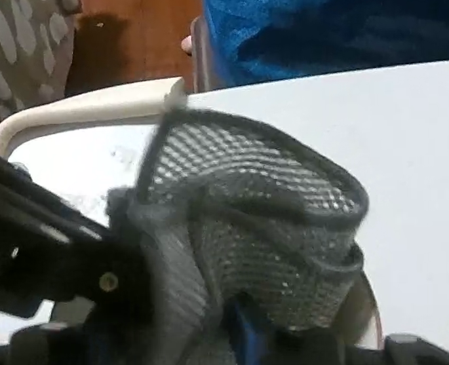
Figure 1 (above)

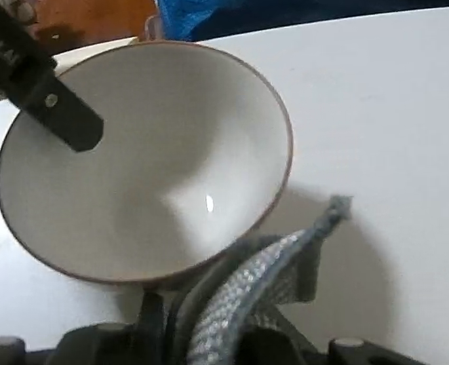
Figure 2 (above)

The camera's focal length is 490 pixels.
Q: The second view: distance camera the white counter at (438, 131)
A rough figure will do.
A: 26 cm
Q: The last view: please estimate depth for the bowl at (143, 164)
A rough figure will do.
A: 20 cm
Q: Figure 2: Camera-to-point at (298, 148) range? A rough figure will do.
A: 26 cm
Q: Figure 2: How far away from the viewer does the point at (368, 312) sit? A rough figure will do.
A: 20 cm
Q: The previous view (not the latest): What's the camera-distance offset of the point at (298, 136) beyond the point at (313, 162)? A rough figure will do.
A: 13 cm
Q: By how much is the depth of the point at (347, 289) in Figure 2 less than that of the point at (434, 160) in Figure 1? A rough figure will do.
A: 4 cm
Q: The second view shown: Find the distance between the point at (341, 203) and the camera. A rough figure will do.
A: 23 cm
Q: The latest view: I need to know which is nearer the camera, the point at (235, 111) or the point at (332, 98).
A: the point at (235, 111)
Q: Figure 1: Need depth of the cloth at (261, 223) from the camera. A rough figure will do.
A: 13 cm
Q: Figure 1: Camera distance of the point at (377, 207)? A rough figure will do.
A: 24 cm
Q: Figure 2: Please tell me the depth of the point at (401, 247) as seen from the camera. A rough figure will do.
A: 22 cm
